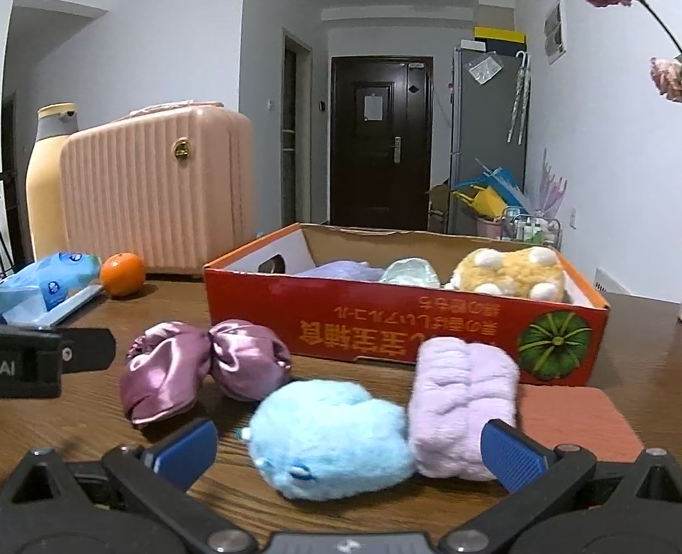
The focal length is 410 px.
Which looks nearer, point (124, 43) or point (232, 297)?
point (232, 297)

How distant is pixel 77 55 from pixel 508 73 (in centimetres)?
359.8

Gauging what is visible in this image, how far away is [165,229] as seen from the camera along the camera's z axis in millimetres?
512

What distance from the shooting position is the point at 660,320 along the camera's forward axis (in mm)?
416

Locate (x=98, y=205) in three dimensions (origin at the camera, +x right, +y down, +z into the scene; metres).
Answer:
(-0.359, -0.116, 0.523)

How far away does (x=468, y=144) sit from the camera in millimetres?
2763

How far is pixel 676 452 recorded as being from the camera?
0.189 metres

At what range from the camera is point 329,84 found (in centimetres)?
449.8

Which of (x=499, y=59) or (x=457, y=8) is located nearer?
(x=499, y=59)

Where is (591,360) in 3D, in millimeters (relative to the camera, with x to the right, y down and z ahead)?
(192, 59, 264)

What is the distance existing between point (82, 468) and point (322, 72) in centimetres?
481.0

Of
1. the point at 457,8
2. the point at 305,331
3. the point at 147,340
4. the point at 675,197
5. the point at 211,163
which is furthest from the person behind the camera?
the point at 457,8

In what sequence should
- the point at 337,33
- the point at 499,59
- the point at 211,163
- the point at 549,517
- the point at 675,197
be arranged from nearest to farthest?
the point at 549,517 → the point at 211,163 → the point at 675,197 → the point at 499,59 → the point at 337,33

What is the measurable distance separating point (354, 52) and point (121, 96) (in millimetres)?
2738

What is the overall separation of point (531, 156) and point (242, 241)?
2.537m

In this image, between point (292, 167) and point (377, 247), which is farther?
point (292, 167)

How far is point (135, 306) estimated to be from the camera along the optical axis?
1.458ft

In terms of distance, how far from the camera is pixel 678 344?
1.143 feet

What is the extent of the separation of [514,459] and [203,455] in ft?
0.306

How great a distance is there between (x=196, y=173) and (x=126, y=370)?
312mm

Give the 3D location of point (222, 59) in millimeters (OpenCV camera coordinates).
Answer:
(-833, -1562, 2502)

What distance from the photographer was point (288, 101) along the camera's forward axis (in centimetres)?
369.8

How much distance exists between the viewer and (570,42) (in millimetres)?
1516
